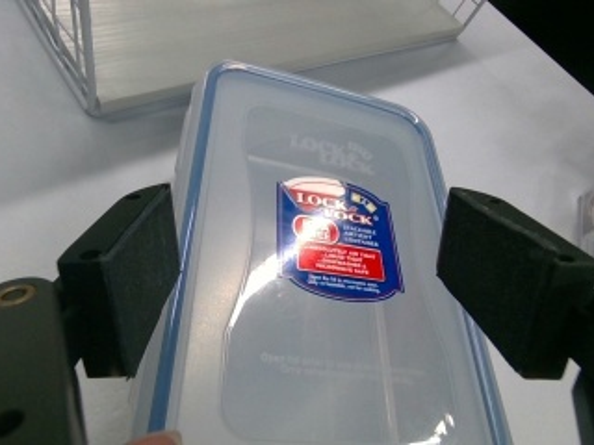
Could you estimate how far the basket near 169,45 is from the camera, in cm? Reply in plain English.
The basket near 169,45 lies at roughly 27.0 cm from the camera.
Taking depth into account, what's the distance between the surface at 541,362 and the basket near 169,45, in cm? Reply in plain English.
The surface at 541,362 and the basket near 169,45 sit about 27.5 cm from each other.
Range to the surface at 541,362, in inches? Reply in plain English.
The surface at 541,362 lies at roughly 3.3 in from the camera.
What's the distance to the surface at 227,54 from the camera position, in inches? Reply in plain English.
From the lens, the surface at 227,54 is about 11.3 in away.
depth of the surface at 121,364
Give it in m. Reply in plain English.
The distance between the lens and the surface at 121,364 is 0.076 m.
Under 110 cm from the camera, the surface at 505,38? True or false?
true
